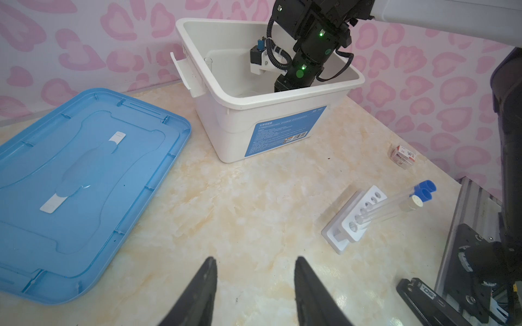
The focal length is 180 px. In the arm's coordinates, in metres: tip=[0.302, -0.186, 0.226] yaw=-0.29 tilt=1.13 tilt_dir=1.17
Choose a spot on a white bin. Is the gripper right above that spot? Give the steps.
White bin: at (240, 107)
Spot straight below the gripper: (219, 297)
Error right in the image ≈ -0.005 m, after correcting for the viewing angle (in raw pixels, the point is right of the landing spot)
Error up in the image ≈ 0.184 m
Image right, in the arm's axes = (cos(yaw), sin(yaw)) = (cos(-0.29), sin(-0.29)) = (0.958, -0.286)
Image up, in the arm's axes = (-sin(yaw), cos(yaw)) = (0.286, 0.958)
Move = error right × image right + error up × image up = -0.005 × (0.958, -0.286) + 0.184 × (0.286, 0.958) = (0.048, 0.178) m
New position = tip + move = (0.302, -0.186) + (0.048, 0.178) = (0.350, -0.008) m
Length of the move = √(0.048² + 0.178²) = 0.184 m
Lined up (within 0.02 m)? 0.184 ≥ 0.02, so no
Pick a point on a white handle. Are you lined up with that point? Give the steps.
White handle: at (191, 77)
Spot straight below the gripper: (219, 297)
Error right in the image ≈ -0.082 m
Error up in the image ≈ 0.258 m
Image right, in the arm's axes = (cos(yaw), sin(yaw)) = (cos(-0.29), sin(-0.29)) = (0.958, -0.286)
Image up, in the arm's axes = (-sin(yaw), cos(yaw)) = (0.286, 0.958)
Move = error right × image right + error up × image up = -0.082 × (0.958, -0.286) + 0.258 × (0.286, 0.958) = (-0.005, 0.271) m
New position = tip + move = (0.302, -0.186) + (-0.005, 0.271) = (0.297, 0.085) m
Length of the move = √((-0.005)² + 0.271²) = 0.271 m
Lined up (within 0.02 m)? 0.271 ≥ 0.02, so no
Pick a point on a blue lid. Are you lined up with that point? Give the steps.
Blue lid: at (86, 165)
Spot straight below the gripper: (219, 297)
Error right in the image ≈ -0.248 m
Error up in the image ≈ 0.175 m
Image right, in the arm's axes = (cos(yaw), sin(yaw)) = (cos(-0.29), sin(-0.29)) = (0.958, -0.286)
Image up, in the arm's axes = (-sin(yaw), cos(yaw)) = (0.286, 0.958)
Move = error right × image right + error up × image up = -0.248 × (0.958, -0.286) + 0.175 × (0.286, 0.958) = (-0.188, 0.239) m
New position = tip + move = (0.302, -0.186) + (-0.188, 0.239) = (0.114, 0.053) m
Length of the move = √((-0.188)² + 0.239²) = 0.304 m
Lined up (within 0.02 m)? 0.304 ≥ 0.02, so no
